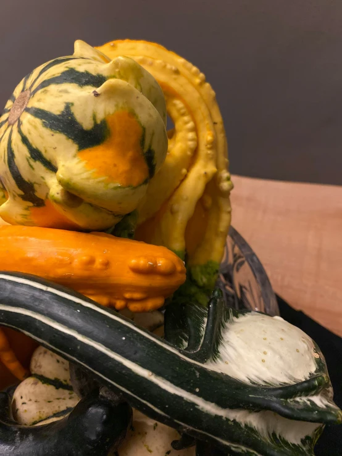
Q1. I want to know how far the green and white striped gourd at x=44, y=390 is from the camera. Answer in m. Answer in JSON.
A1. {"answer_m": 0.303}

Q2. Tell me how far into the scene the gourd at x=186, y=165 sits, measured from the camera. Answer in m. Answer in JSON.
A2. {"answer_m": 0.334}

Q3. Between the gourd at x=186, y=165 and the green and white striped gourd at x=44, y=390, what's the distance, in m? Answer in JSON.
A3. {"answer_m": 0.156}

